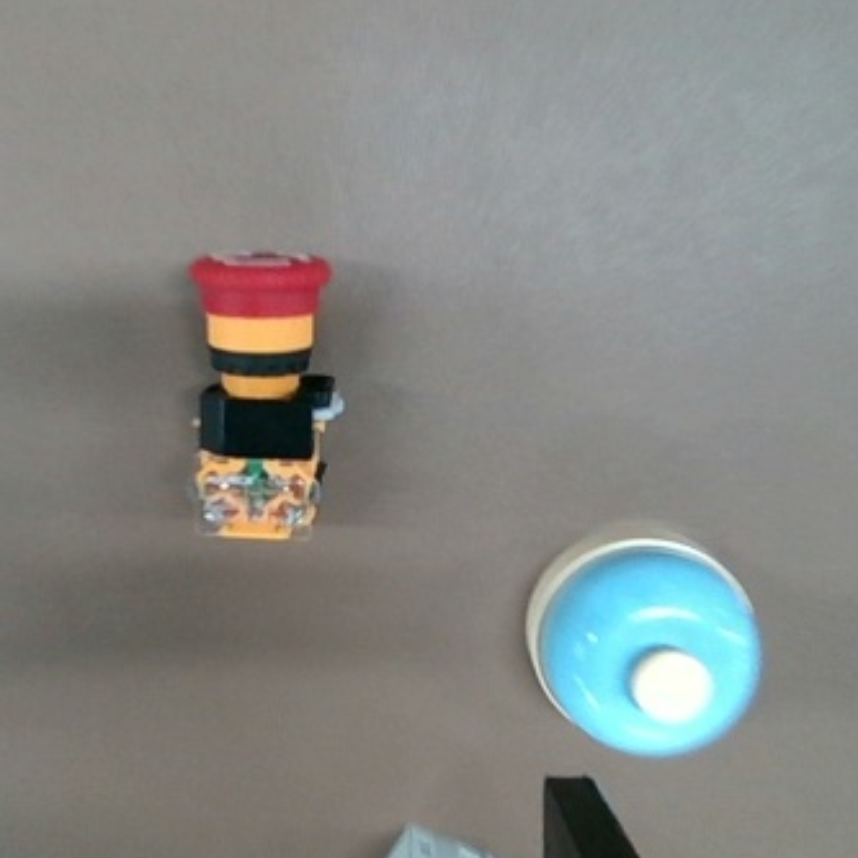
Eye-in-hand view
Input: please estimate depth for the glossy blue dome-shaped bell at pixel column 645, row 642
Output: About 26.6 cm
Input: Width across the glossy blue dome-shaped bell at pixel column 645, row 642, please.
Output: About 6.2 cm
